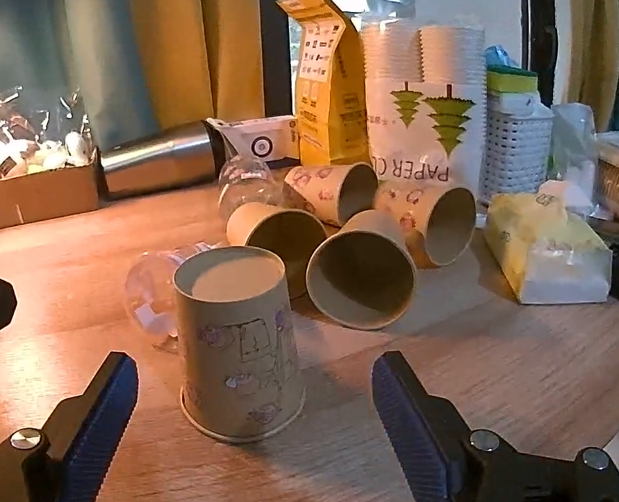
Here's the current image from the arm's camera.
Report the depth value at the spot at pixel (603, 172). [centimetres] 41.4 centimetres
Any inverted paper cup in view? yes
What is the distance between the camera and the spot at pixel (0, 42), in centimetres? 40.8 centimetres
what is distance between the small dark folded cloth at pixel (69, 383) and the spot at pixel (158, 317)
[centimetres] not in this picture
